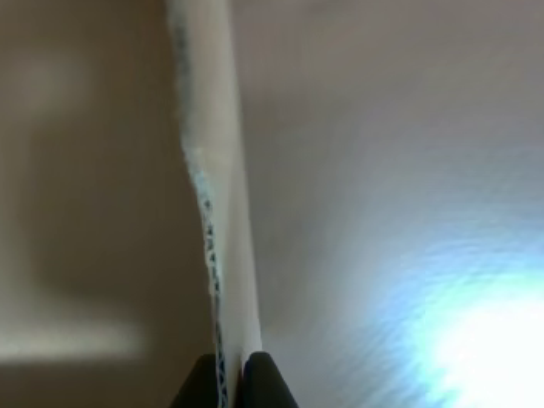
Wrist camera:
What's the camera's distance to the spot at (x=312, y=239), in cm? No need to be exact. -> Somewhere near 16 centimetres.
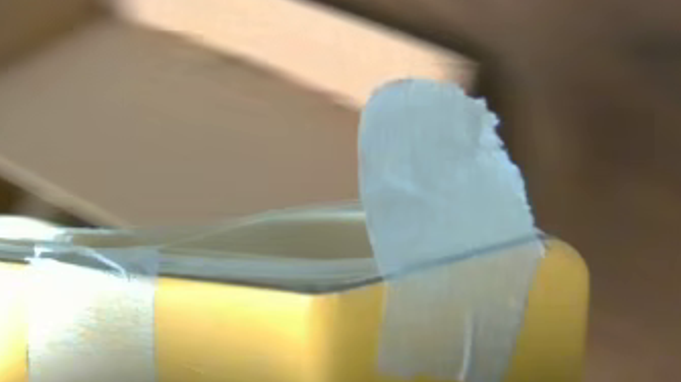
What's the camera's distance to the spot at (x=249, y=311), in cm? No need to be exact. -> Somewhere near 7 centimetres.
